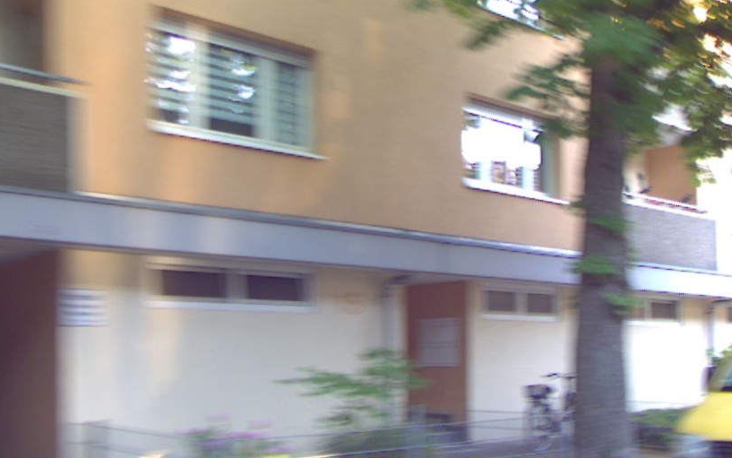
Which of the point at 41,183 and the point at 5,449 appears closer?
the point at 41,183

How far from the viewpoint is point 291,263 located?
11.6 metres

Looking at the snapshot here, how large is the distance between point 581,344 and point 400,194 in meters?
4.18

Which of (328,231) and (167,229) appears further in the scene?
(328,231)

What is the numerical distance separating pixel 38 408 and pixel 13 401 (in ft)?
2.57

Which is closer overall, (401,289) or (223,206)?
(223,206)

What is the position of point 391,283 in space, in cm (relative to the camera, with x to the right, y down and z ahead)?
(34, 74, 1244)

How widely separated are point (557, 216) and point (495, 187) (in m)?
1.58

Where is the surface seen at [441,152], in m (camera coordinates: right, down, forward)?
(1.11, -1.07, 13.50)

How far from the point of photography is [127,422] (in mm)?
9749

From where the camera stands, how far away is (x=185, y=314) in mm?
10399

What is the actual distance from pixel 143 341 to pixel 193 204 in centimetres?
164

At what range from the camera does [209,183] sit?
1071 cm

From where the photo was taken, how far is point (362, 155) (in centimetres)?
1242

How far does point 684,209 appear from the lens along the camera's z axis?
17347mm

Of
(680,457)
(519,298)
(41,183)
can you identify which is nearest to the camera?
(680,457)

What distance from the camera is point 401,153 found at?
12941mm

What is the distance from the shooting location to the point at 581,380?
9.42 metres

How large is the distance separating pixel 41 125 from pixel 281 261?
356 cm

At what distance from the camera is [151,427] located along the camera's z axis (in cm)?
812

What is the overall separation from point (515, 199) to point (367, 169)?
127 inches

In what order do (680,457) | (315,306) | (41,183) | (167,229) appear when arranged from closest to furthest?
1. (680,457)
2. (41,183)
3. (167,229)
4. (315,306)

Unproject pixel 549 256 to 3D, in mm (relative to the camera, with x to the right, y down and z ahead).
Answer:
(2845, 429, 13980)
